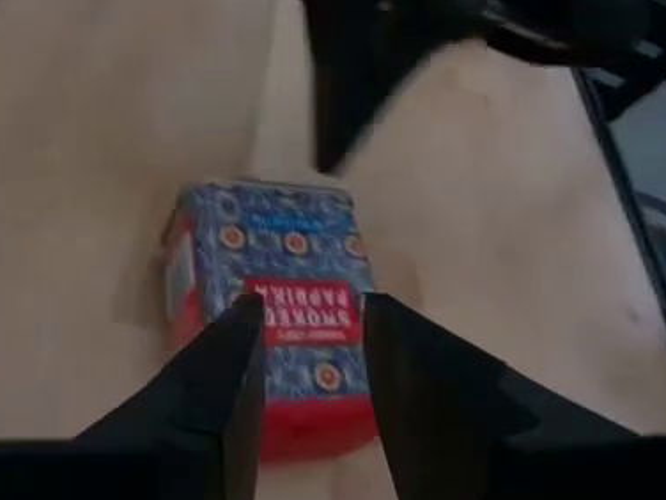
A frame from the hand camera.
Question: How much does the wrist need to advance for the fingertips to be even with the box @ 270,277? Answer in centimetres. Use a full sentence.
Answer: The along-axis distance from the fingertips to the box @ 270,277 works out to 6 cm.

